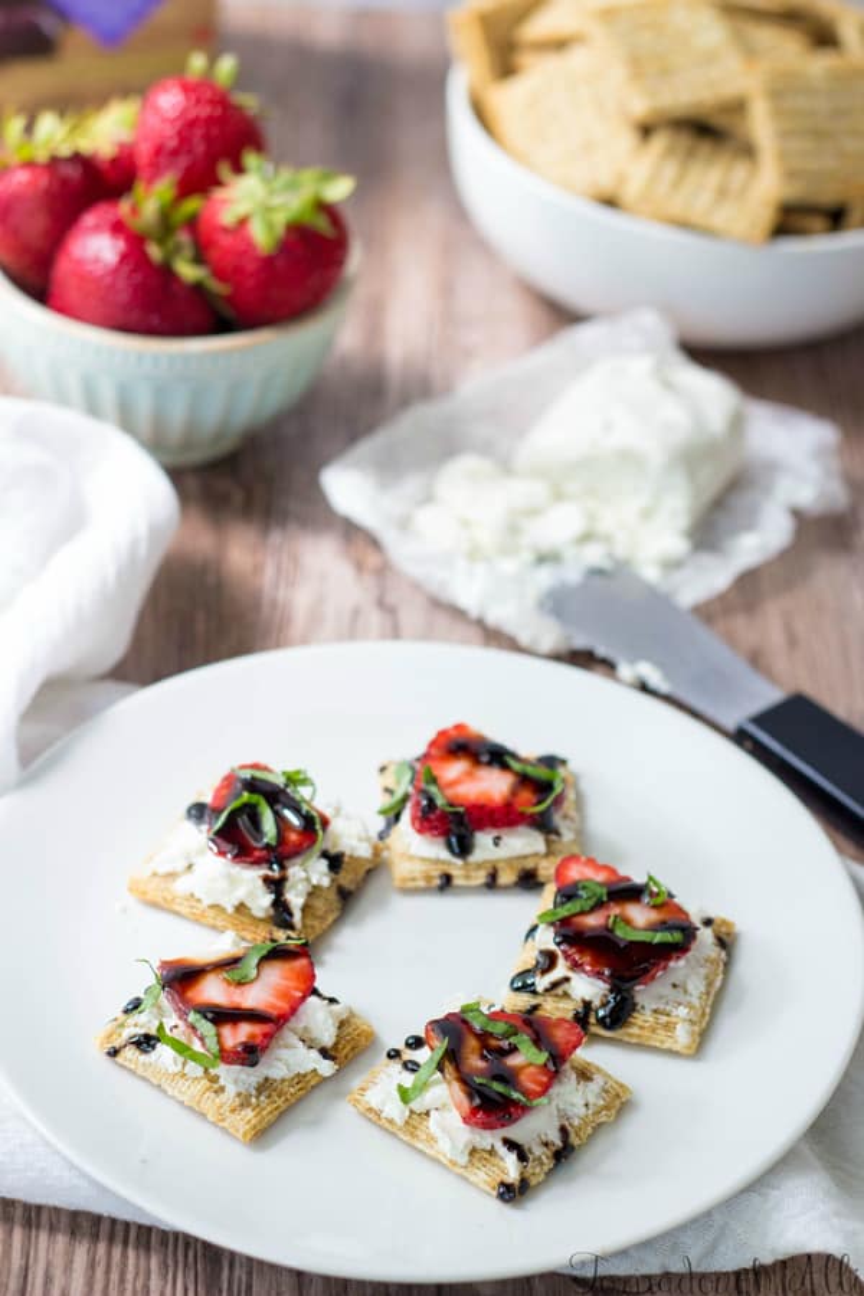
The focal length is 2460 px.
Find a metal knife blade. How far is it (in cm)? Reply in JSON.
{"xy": [663, 642], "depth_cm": 68.8}
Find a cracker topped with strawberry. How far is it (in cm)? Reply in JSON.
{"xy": [493, 1096], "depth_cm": 52.5}
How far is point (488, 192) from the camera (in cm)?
82.1
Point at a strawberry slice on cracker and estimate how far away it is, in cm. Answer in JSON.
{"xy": [500, 1060], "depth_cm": 53.2}
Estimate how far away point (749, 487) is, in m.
0.782
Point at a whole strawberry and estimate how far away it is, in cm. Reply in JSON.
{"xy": [274, 239], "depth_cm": 69.7}
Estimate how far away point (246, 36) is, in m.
1.037
